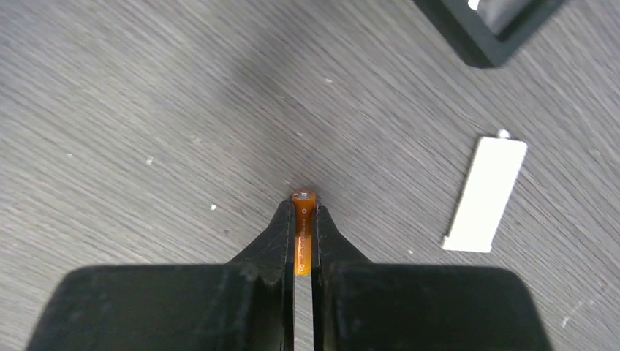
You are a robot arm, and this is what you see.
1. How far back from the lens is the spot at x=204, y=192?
Somewhere near 14.7 centimeters.
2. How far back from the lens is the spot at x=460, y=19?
Somewhere near 11.3 centimeters.
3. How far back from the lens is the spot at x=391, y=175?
Somewhere near 15.2 centimeters.
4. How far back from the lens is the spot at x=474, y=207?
Somewhere near 16.0 centimeters.
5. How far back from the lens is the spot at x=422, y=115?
Somewhere near 14.3 centimeters.
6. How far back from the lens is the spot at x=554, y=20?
Somewhere near 13.3 centimeters.
